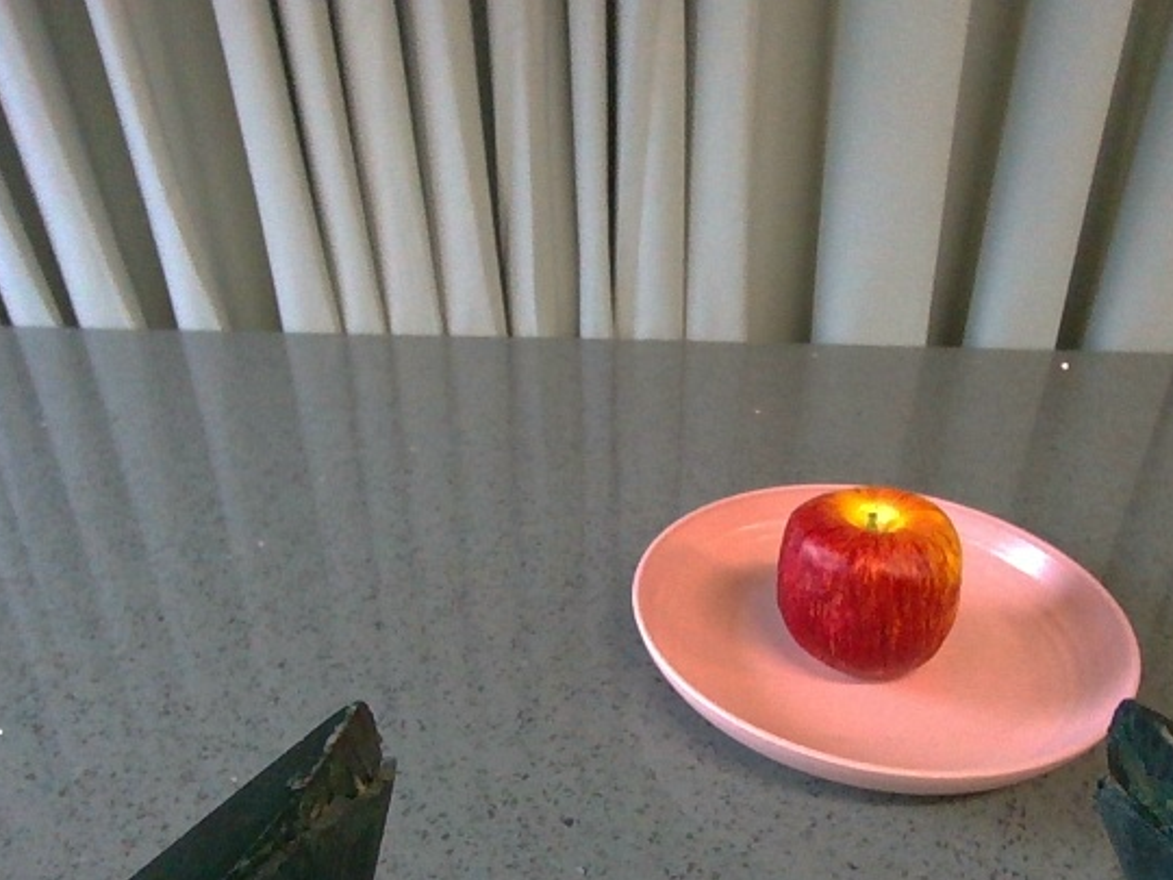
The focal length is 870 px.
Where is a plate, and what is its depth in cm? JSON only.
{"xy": [1035, 665], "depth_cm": 34.4}
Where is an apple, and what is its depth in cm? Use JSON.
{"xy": [872, 552], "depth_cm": 30.4}
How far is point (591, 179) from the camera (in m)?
0.660
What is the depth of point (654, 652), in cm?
31.4
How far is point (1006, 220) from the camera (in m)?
0.680
